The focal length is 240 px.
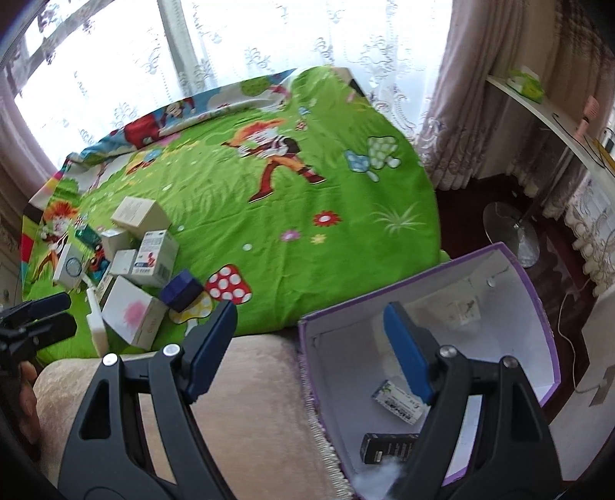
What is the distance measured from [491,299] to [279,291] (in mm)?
323

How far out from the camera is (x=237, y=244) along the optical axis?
0.296 metres

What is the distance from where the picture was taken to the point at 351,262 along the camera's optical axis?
0.877 ft

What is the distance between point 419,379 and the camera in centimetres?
6.6

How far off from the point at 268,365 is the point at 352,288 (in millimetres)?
119

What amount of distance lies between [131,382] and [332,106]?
45.0 cm

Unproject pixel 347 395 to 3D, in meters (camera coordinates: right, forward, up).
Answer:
(0.048, 0.263, -0.206)

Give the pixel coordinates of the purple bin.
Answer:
[531, 292]

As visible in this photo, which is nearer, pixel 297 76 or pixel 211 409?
pixel 211 409

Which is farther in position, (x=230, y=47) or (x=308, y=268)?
(x=230, y=47)

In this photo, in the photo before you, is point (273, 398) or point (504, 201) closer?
point (273, 398)

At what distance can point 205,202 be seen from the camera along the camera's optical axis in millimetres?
345

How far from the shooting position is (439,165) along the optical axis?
2.921 feet

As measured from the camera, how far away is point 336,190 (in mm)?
334

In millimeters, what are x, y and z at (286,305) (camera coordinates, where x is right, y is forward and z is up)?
(-26, 244, -69)

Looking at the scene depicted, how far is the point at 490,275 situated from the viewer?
29.6 cm

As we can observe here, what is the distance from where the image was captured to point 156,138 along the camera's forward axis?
0.502 meters

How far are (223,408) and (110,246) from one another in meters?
0.282
